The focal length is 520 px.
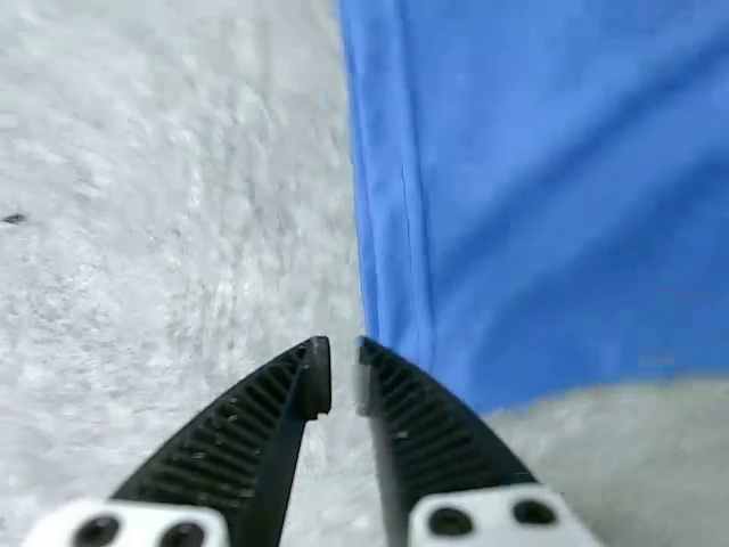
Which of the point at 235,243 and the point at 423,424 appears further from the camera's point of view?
the point at 235,243

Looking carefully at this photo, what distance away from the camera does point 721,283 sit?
0.575ft

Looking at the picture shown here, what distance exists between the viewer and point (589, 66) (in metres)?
0.17

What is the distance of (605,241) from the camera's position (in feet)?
0.58

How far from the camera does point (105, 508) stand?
7.3 centimetres

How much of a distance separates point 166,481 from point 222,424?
0.01 m

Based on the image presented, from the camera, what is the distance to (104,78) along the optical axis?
177 mm

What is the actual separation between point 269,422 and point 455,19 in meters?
0.14

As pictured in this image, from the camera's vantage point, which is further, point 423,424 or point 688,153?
point 688,153

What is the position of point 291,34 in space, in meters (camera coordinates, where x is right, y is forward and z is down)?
(-0.020, 0.171, -0.076)

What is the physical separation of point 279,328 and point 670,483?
0.15 meters

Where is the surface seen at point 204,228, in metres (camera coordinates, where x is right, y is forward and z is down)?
(-0.052, 0.183, -0.014)

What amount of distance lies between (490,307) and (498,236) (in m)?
0.03

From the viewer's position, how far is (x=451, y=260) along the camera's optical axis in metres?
0.18

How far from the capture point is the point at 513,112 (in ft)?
0.56

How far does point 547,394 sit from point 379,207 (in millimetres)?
89

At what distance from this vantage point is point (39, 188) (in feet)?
0.61

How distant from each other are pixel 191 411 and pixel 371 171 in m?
0.11

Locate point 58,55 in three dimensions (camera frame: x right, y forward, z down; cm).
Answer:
(-10.0, 17.7, -7.2)

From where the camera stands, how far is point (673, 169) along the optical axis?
17.2cm
